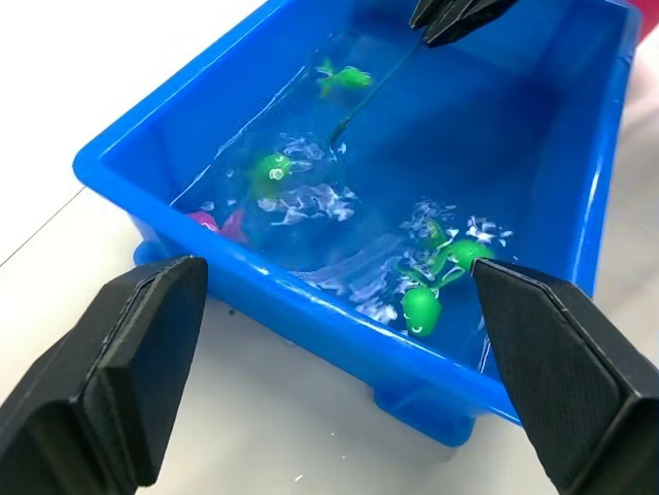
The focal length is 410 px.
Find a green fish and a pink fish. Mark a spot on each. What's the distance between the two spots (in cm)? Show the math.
Green fish: at (351, 77), depth ≈ 28.9 cm
Pink fish: at (230, 229), depth ≈ 21.7 cm
Gap across the image ≈ 13.2 cm
Depth gap = 28.9 − 21.7 = 7.2 cm
Straight-line distance = √(gap across the image² + depth gap²) = √(13.2² + 7.2²) = 15.0 cm
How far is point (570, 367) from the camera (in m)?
0.06
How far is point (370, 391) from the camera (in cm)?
19.6
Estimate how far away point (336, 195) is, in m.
0.24
